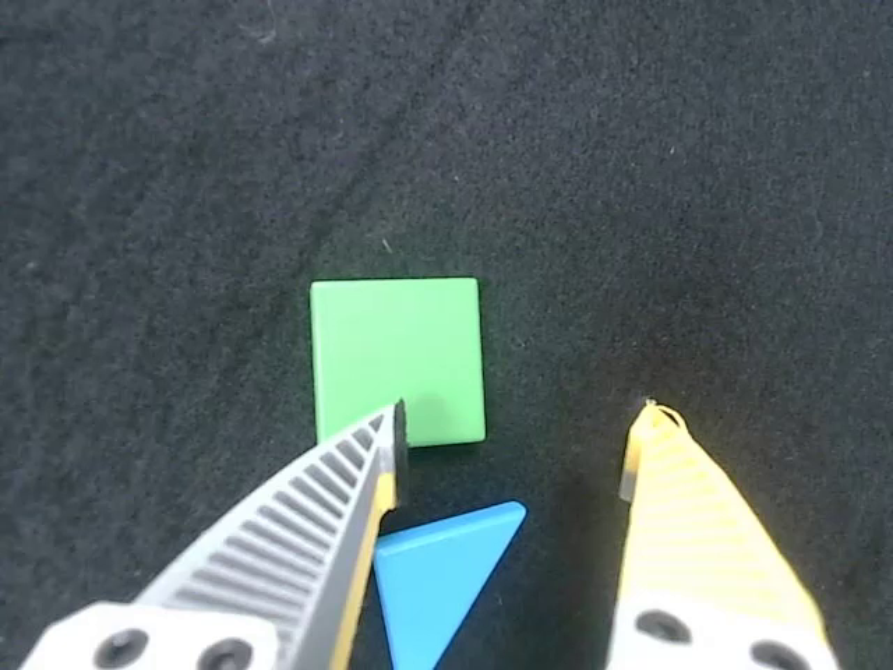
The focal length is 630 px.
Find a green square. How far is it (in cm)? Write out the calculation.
Position in the image: (392, 338)
Endpoints: (314, 366), (480, 358)
Size in pixels = √((480 - 314)² + (366 - 358)²) = 166 px
True size ≈ 3.4 cm
Distance from the camera = focal length × true size / size in pixels = 630 × 3.4 / 166 = 12.9 cm
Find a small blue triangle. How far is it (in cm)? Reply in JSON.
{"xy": [436, 566], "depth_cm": 13.1}
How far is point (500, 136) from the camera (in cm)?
14.6
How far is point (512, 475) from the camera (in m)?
0.143
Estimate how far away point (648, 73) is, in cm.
15.4
